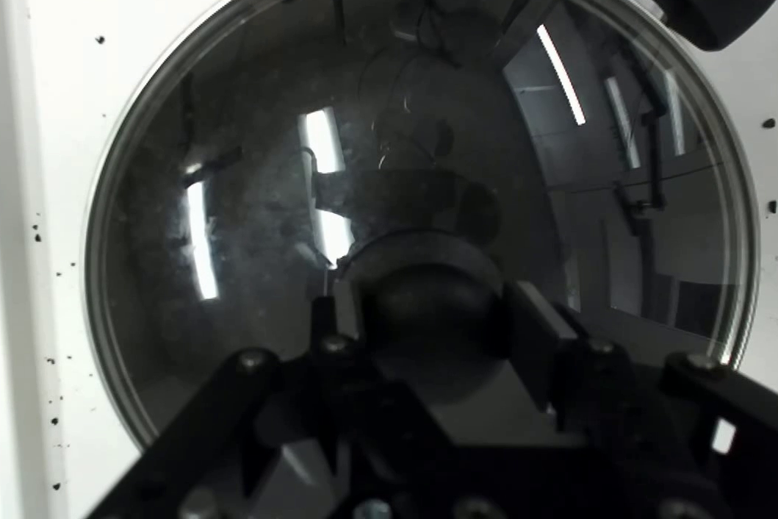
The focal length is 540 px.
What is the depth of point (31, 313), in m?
0.345
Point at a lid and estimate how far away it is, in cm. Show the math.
Position in the image: (497, 119)
Opposite edges: (89, 233), (735, 140)
Size in pixels = sqrt((735 - 89)**2 + (233 - 140)**2) = 653 px
Physical size ~ 23.6 cm
Distance from the camera = focal length * physical size / size in pixels = 540 * 23.6 / 653 = 19.5 cm
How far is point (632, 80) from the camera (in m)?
0.193
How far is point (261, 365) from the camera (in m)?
0.116
